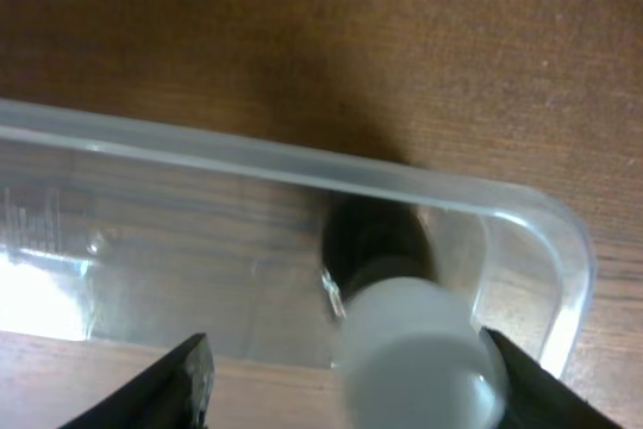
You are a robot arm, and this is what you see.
- Is the gripper going to be short of the container at <136, 224> even after moving 5.3 cm in the direction it points?
[A] Yes
[B] No
- A
- gripper to the container at <136, 224>: go left or go right?
[A] right
[B] left
- B
